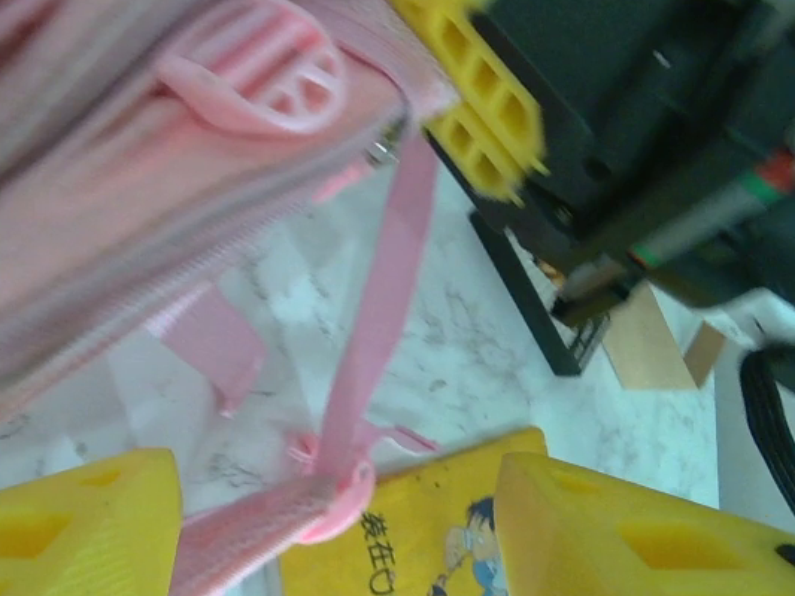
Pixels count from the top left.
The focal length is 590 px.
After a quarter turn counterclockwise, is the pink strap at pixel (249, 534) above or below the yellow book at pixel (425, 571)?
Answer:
Below.
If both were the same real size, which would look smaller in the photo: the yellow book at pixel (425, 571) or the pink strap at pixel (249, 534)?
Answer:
The yellow book.
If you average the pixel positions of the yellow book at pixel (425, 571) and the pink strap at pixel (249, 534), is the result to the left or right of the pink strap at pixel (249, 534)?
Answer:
Right.
